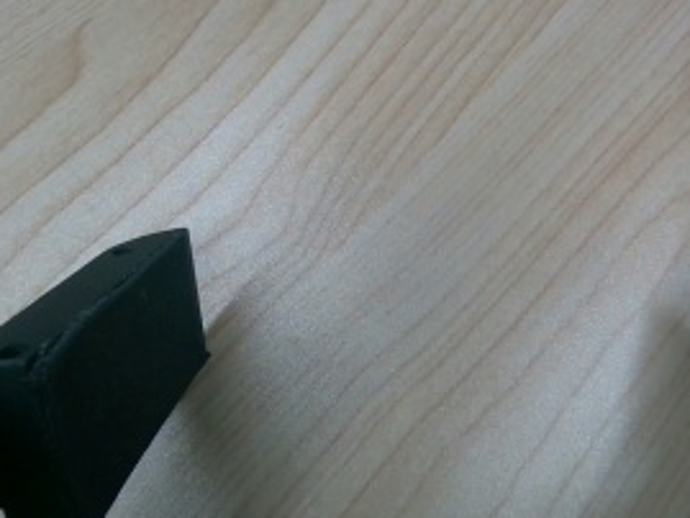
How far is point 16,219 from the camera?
117 millimetres

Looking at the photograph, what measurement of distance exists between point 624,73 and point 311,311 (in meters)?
0.09

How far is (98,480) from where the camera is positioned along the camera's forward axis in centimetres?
6.6

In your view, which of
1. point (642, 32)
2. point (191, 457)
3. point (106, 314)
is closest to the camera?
point (106, 314)

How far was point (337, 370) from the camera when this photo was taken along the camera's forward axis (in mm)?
98

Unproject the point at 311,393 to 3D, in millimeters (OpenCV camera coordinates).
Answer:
(-5, 23, 97)

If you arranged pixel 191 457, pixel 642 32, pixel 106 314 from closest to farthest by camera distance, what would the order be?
pixel 106 314 → pixel 191 457 → pixel 642 32

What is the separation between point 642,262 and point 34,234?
0.384 ft

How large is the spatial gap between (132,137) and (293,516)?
0.271 ft

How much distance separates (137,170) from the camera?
0.391ft

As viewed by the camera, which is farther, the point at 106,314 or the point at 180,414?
the point at 180,414

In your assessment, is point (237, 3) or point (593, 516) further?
point (237, 3)

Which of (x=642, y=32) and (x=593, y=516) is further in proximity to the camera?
(x=642, y=32)

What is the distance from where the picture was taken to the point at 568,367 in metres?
0.09

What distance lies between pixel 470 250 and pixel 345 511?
0.05 meters

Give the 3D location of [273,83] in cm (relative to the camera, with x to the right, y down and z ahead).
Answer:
(-1.5, -3.9, 12.5)

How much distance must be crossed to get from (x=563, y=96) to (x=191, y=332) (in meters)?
0.09

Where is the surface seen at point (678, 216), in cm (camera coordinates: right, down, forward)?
(6.6, -0.8, 10.2)

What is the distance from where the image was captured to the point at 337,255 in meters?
0.11

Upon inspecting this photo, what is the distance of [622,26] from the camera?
12.2 cm

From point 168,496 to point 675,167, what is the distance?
0.11 meters

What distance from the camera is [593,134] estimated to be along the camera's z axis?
0.11 meters

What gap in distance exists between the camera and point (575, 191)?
10.7 centimetres
